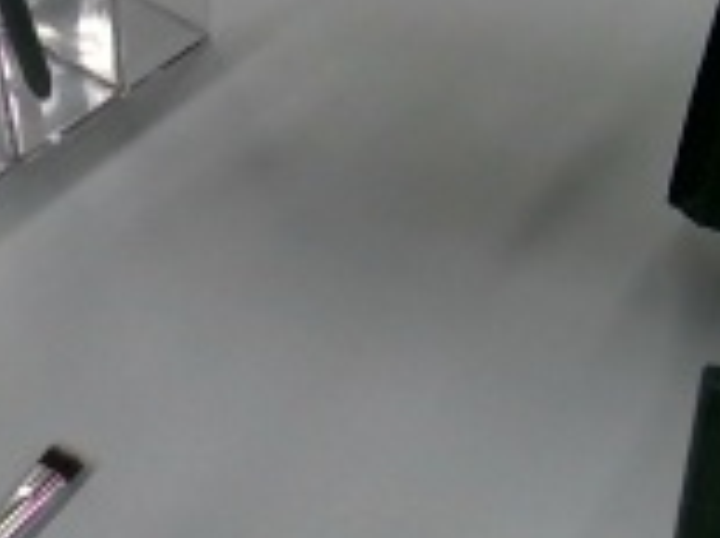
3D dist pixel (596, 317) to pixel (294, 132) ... 0.100 metres
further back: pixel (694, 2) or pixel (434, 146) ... pixel (694, 2)
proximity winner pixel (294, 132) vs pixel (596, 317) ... pixel (596, 317)
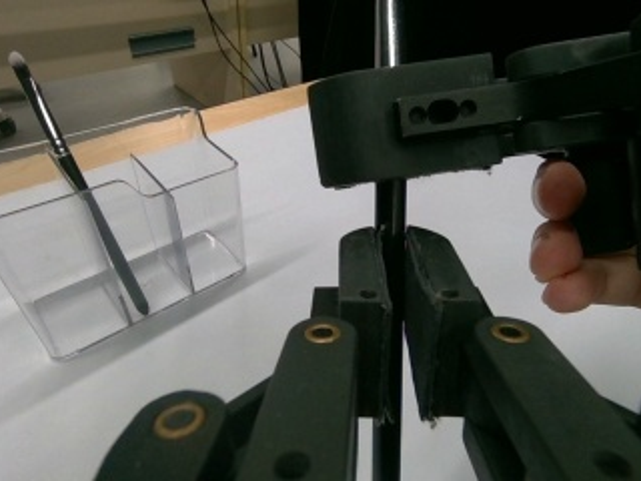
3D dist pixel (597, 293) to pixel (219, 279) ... 0.230 metres
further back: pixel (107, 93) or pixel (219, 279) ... pixel (107, 93)
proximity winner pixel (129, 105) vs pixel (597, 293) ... pixel (597, 293)
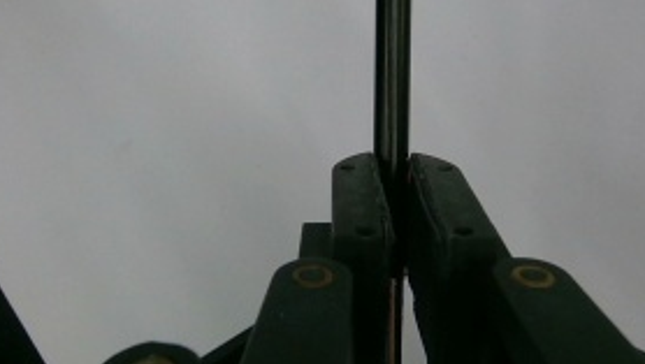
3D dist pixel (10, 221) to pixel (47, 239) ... 0.018 metres
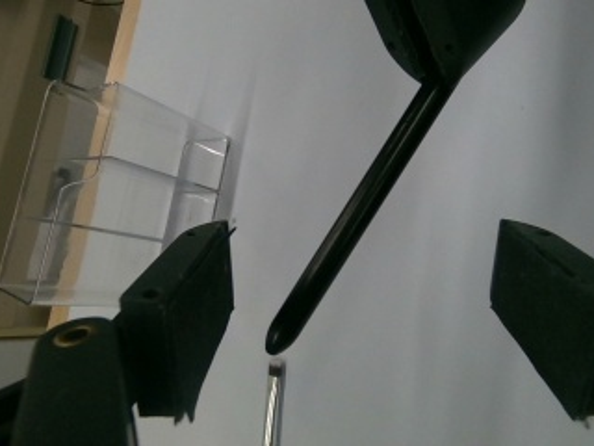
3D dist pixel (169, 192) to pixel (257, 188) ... 0.055 metres
